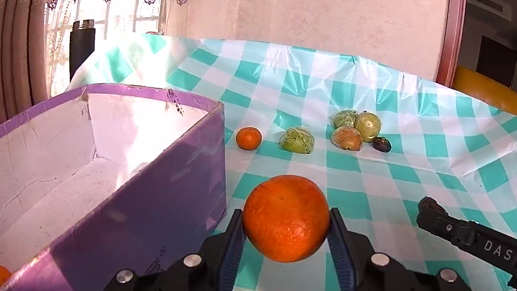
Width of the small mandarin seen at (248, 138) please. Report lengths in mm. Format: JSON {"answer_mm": 43}
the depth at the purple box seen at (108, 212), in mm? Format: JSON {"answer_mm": 77}
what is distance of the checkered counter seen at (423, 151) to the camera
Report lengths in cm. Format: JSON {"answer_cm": 45.0}
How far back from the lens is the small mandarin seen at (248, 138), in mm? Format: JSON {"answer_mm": 365}
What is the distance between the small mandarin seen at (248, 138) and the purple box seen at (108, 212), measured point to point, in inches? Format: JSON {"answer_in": 11.6}
